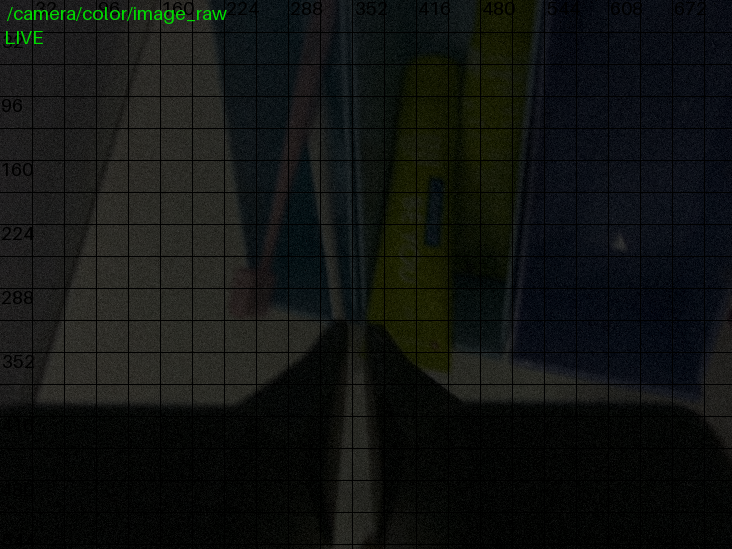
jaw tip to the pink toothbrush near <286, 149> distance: 13.5 centimeters
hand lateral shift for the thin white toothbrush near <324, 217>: 1.8 centimeters left
